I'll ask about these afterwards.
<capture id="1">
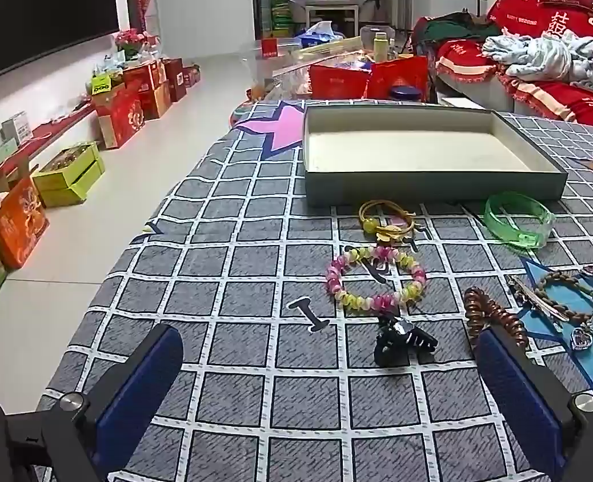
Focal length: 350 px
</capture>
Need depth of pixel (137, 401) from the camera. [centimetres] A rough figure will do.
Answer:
Close to 8 centimeters.
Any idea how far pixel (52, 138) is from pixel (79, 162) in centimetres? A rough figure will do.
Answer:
Estimated: 25 centimeters.
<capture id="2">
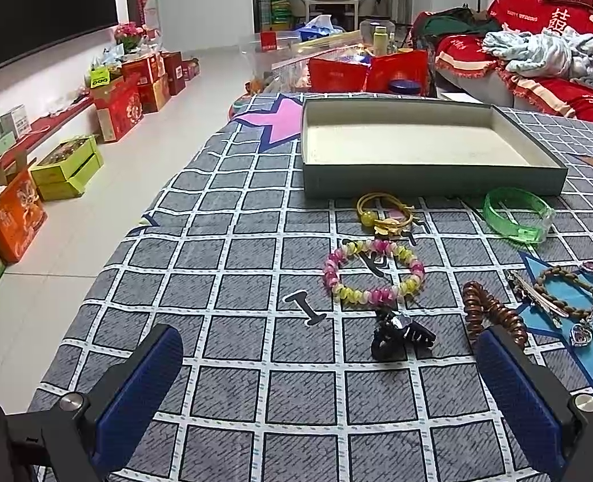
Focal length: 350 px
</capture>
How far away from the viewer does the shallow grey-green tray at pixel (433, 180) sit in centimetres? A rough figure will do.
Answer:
31 centimeters or so.
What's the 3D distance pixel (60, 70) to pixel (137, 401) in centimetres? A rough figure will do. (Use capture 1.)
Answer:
Close to 267 centimeters.
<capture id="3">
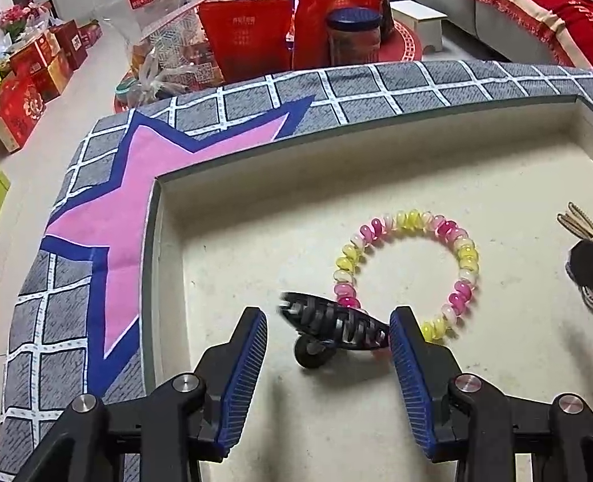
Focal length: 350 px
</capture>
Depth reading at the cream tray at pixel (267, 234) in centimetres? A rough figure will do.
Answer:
Close to 18 centimeters.
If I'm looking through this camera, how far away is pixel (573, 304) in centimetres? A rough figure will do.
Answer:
Estimated at 13 centimeters.
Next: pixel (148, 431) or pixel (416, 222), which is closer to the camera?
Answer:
Going with pixel (148, 431).
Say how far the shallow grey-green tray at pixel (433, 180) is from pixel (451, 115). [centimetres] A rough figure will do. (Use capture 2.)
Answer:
That's roughly 22 centimeters.
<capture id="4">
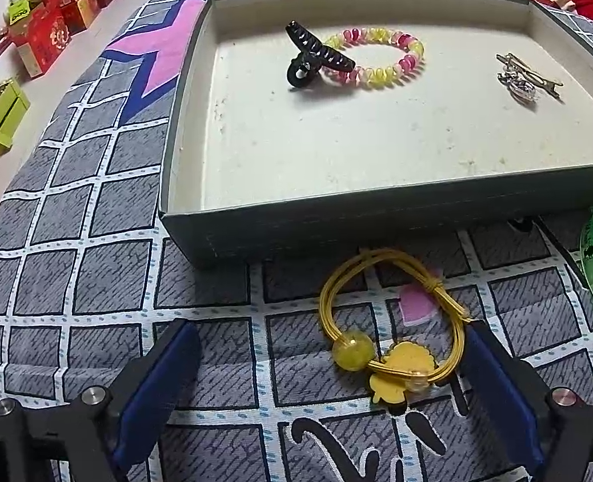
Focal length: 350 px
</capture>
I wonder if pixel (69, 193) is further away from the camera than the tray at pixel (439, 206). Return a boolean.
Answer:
True
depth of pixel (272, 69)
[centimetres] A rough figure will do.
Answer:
That's 20 centimeters.
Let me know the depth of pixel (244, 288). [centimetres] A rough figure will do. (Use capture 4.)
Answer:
Somewhere near 13 centimeters.
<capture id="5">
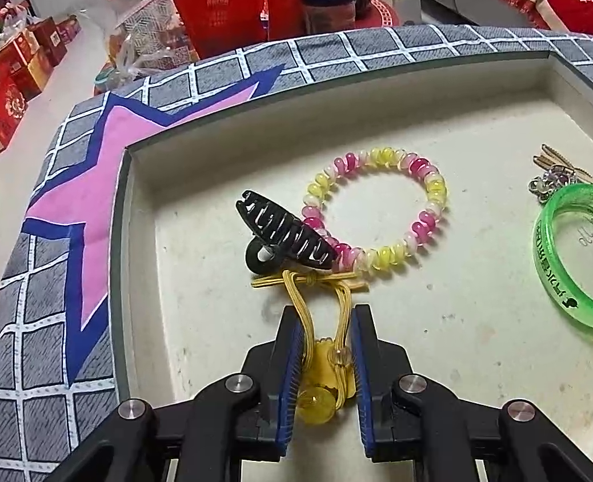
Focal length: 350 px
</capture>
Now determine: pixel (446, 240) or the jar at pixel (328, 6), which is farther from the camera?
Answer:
It would be the jar at pixel (328, 6).
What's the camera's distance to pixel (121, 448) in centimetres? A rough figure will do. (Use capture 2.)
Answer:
Maybe 7 centimeters.
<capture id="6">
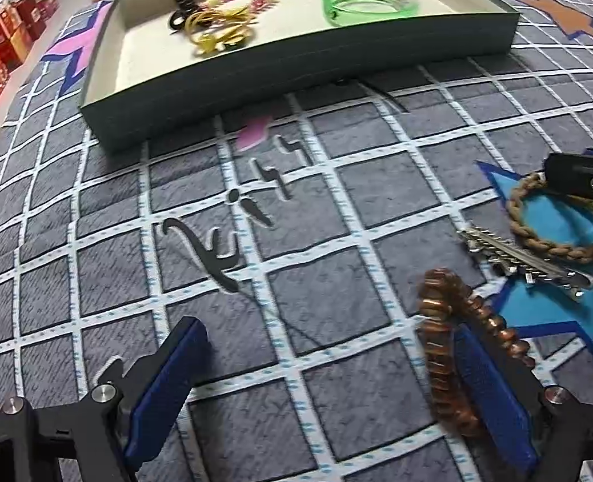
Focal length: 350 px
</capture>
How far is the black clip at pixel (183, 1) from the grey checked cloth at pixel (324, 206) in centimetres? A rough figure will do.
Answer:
About 21 centimeters apart.
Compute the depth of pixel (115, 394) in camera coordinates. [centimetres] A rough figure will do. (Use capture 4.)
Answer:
Looks like 8 centimeters.
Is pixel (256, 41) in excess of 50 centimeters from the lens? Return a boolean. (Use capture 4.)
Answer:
False
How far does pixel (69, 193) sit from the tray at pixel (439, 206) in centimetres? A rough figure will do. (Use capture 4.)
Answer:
Roughly 18 centimeters in a straight line.
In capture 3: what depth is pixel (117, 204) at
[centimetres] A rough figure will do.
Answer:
About 22 centimeters.
